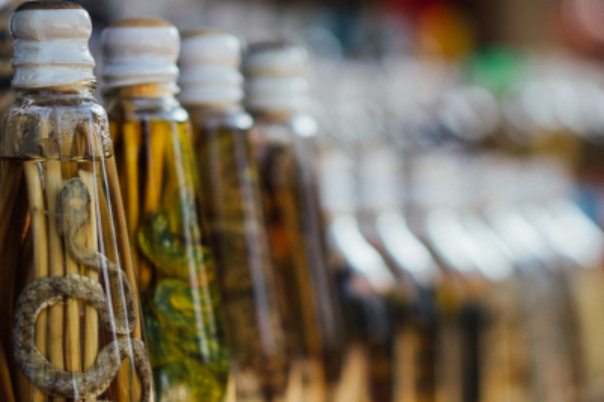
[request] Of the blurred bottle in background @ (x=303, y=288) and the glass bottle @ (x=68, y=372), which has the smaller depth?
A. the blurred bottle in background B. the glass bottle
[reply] B
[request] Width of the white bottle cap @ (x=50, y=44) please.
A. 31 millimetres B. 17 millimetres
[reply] A
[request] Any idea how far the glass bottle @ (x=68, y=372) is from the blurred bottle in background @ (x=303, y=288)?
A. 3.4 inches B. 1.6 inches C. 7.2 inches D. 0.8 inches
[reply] C
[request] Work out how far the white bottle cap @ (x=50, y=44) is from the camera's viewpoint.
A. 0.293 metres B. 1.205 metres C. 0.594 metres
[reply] C
